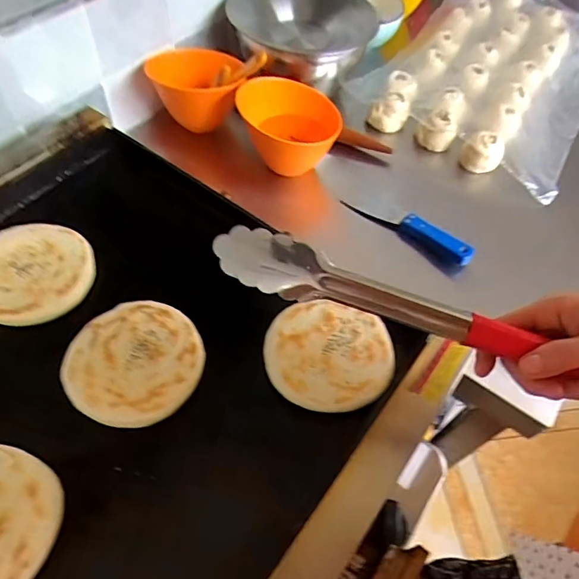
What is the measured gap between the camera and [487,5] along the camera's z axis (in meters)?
1.412

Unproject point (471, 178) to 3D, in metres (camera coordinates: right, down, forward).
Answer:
(0.338, -0.206, 0.885)

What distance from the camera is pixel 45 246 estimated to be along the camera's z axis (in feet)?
1.702

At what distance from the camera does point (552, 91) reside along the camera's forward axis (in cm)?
107.4

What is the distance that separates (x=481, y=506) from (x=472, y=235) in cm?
72.1

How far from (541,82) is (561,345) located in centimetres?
97.3

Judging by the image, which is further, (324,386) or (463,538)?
(463,538)

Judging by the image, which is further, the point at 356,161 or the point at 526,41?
the point at 526,41

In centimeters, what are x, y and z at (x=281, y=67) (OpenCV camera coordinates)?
(-1.4, -39.2, 84.0)

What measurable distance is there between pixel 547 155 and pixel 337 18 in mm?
493

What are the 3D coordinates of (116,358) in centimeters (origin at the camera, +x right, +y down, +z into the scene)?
(-16.6, 6.6, 45.6)

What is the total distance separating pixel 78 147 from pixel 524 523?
4.366 ft

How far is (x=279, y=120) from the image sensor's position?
82.6cm

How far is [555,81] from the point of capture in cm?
108.9

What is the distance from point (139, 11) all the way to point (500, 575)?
3.088ft

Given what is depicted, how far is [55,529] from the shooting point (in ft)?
1.247

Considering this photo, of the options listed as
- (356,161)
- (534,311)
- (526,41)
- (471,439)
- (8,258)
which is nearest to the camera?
(534,311)

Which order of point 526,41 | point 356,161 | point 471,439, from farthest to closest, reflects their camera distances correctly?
point 526,41 > point 356,161 > point 471,439

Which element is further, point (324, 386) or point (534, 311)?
point (324, 386)

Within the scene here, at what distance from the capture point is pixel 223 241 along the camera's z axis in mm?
310

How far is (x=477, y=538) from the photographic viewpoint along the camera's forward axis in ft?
4.000

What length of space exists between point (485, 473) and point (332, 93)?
1.056 metres

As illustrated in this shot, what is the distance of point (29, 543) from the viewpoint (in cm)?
36.6
